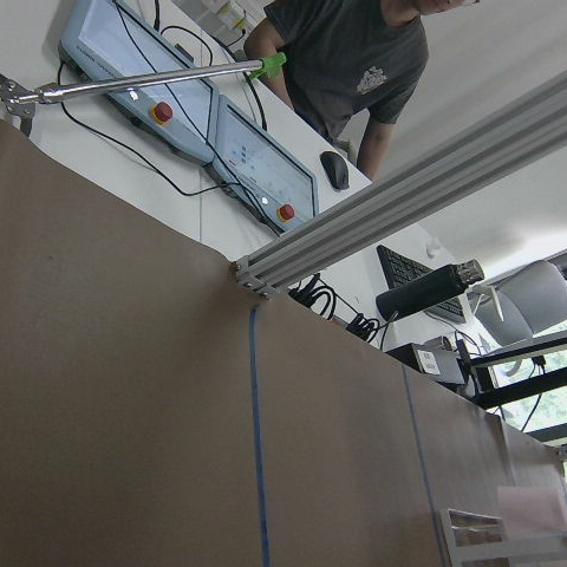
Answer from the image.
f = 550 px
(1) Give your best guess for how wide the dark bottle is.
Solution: 0.066 meters.
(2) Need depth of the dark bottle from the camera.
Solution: 1.152 meters.
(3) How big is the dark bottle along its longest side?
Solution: 0.225 meters.
